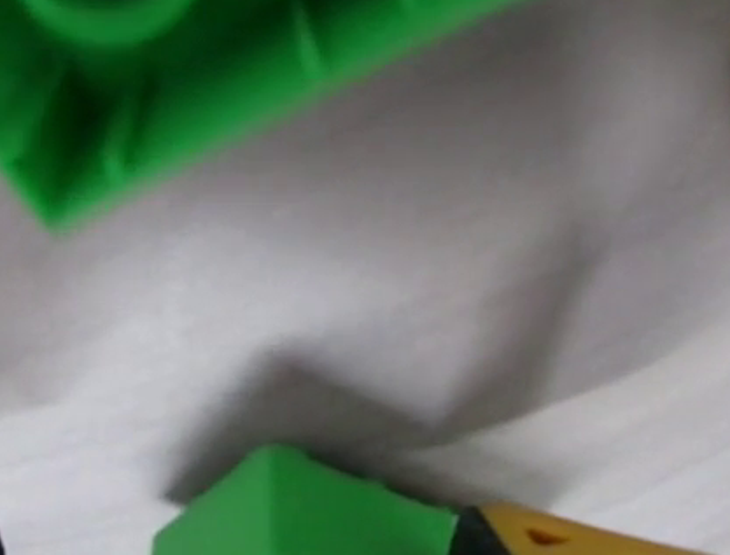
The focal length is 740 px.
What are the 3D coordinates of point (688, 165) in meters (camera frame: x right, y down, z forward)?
(0.039, -0.012, 0.081)

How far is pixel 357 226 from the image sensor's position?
0.262 ft

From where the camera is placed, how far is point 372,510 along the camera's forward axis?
10.1 centimetres

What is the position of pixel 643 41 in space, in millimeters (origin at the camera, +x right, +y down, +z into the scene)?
(30, -23, 70)

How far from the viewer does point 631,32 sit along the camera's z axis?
6.9 cm

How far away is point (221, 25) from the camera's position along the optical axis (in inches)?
2.45

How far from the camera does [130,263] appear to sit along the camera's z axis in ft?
0.260

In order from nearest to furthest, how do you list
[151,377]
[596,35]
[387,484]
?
[596,35]
[151,377]
[387,484]

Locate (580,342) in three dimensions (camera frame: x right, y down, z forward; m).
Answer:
(0.030, 0.009, 0.097)

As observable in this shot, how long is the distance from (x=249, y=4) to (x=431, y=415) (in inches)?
2.49

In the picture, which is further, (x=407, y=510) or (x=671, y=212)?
(x=407, y=510)

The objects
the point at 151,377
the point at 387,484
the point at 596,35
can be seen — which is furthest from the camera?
the point at 387,484

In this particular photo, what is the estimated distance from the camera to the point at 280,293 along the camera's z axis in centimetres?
8.4

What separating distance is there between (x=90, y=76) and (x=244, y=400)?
4.9 centimetres

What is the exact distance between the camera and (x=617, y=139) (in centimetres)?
7.7

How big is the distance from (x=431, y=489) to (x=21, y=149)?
8.8 centimetres

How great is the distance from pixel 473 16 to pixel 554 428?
0.220 feet

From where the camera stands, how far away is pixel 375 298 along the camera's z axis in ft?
0.285

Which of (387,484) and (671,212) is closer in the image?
(671,212)

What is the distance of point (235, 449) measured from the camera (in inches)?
4.04

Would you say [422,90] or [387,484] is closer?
[422,90]
